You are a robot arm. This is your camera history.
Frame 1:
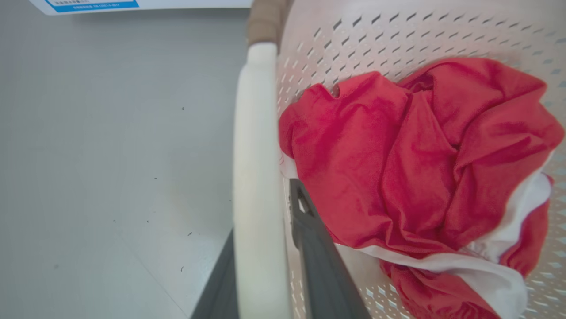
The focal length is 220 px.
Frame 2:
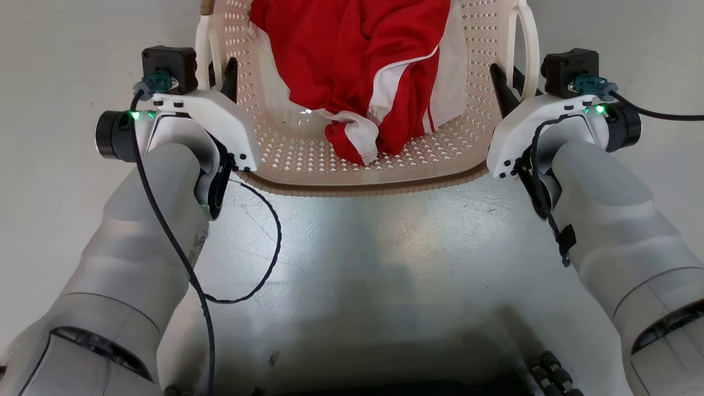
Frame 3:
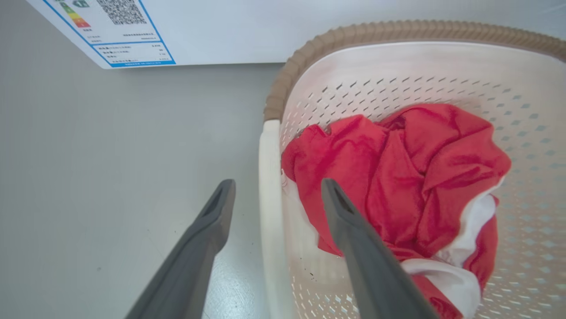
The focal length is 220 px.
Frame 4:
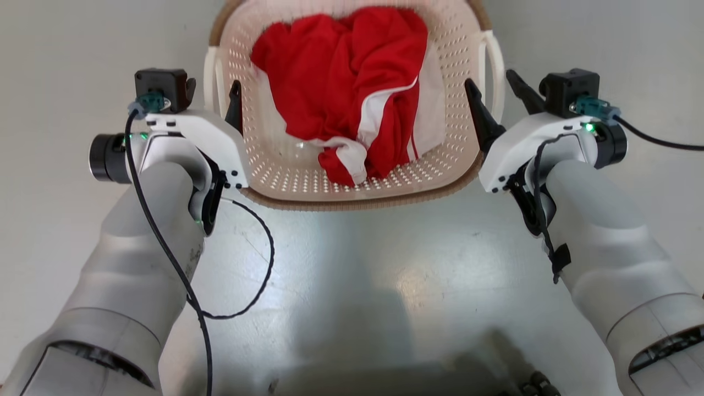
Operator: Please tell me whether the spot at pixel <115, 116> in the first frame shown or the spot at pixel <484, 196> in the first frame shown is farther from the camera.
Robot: Probably the spot at pixel <115, 116> in the first frame shown.
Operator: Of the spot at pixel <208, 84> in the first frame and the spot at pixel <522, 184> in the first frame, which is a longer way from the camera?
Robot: The spot at pixel <208, 84> in the first frame is the more distant one.
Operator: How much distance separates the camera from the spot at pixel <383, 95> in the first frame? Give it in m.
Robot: I'd say 0.174 m.
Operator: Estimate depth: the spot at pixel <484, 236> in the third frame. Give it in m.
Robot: It's about 0.171 m away.
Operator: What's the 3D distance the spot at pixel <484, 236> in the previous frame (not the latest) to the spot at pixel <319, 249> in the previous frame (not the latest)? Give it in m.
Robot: roughly 0.144 m
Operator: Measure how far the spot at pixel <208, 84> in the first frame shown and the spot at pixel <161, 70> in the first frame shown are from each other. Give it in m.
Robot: About 0.046 m apart.
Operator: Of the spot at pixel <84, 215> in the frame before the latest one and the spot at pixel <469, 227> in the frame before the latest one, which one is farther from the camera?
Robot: The spot at pixel <84, 215> in the frame before the latest one is farther.
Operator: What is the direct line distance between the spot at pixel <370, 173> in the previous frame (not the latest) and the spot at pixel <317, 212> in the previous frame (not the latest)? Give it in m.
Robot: My estimate is 0.069 m.
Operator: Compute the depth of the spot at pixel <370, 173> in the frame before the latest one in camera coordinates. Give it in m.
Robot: Close to 0.229 m.
